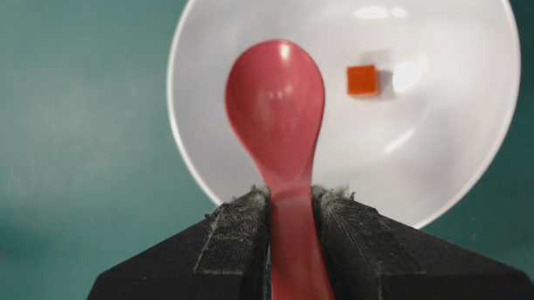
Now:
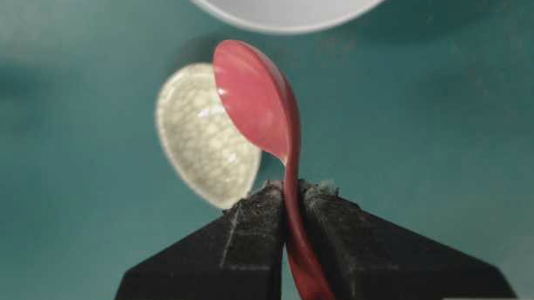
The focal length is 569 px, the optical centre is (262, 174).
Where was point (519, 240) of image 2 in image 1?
out of view
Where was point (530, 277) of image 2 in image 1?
out of view
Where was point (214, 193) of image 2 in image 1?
out of view
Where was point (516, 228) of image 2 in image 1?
out of view
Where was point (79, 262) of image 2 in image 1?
out of view
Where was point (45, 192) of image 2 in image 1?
out of view
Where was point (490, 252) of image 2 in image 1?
out of view
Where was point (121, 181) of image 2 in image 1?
out of view
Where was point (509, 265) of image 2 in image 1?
out of view
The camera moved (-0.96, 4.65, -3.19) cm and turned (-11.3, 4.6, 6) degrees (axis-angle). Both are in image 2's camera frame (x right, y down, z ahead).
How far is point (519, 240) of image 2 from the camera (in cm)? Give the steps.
Same point in image 1: out of view, so can't triangulate
Depth ≈ 33.2 cm
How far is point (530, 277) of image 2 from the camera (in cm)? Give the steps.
Same point in image 1: out of view, so can't triangulate
Depth ≈ 33.4 cm
